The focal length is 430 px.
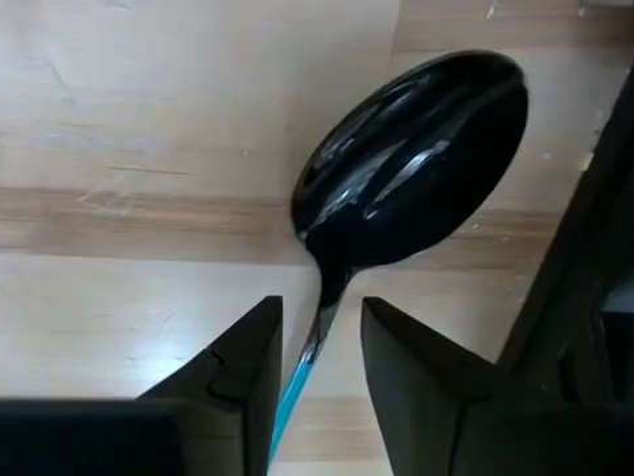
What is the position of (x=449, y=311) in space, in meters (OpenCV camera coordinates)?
(0.041, 0.023, 0.139)

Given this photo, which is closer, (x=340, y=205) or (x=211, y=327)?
(x=340, y=205)

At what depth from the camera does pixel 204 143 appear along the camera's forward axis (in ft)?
0.333

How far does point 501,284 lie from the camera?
0.136 meters

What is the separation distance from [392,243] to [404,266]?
0.091ft

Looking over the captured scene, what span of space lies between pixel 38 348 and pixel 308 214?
0.095m

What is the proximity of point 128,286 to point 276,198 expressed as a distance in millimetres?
49

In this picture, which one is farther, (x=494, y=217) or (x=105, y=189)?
(x=494, y=217)

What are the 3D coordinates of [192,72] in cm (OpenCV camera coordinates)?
(-2.8, -3.7, 9.3)

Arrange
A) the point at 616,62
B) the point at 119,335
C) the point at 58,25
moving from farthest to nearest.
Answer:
the point at 119,335 > the point at 616,62 > the point at 58,25

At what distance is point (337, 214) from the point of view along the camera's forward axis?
0.318 ft

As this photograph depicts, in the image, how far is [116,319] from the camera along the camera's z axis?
12.3 centimetres

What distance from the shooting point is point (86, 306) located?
0.391ft

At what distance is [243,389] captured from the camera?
6.1 cm

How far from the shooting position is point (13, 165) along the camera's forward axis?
0.097 metres

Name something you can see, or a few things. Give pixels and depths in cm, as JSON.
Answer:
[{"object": "black spoon", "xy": [415, 152], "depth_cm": 8.7}]

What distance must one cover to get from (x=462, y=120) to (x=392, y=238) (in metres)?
0.029

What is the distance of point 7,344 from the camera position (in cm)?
12.2
